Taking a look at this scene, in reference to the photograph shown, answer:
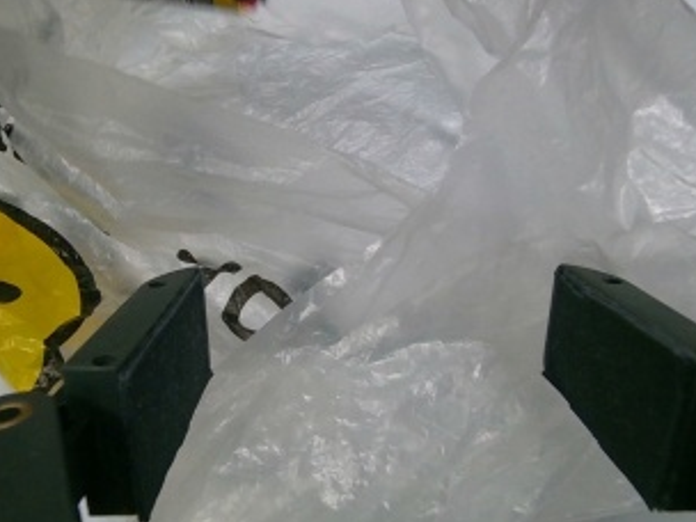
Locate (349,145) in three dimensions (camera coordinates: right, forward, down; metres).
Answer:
(0.000, 0.236, -0.055)

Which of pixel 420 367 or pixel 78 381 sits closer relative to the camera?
pixel 78 381

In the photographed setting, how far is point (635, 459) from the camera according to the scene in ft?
0.245

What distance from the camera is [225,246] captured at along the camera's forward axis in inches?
8.03

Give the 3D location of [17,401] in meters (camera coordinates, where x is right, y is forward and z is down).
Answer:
(-0.043, 0.063, 0.019)

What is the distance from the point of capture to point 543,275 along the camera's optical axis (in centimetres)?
18.1

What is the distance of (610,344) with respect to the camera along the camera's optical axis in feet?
0.265

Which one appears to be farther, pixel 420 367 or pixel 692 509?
pixel 420 367

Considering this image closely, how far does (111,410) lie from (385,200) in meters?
0.159

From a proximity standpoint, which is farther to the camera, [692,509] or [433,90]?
[433,90]

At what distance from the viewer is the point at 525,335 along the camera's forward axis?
0.171 metres

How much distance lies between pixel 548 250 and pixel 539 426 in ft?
0.228

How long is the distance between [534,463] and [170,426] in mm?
105

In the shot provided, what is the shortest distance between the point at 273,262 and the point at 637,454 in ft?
0.485

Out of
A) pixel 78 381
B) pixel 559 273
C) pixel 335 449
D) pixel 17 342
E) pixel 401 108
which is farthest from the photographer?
pixel 401 108

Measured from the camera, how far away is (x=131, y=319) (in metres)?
0.078

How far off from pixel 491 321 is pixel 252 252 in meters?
0.096

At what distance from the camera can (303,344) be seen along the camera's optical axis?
0.173m

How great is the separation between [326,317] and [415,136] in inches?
4.19

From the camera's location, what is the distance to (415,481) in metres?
0.148

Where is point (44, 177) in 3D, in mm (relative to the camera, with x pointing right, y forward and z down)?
(-113, 180, -31)

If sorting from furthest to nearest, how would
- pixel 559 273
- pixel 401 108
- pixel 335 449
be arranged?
pixel 401 108
pixel 335 449
pixel 559 273

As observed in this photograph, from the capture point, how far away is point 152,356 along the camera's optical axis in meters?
0.072
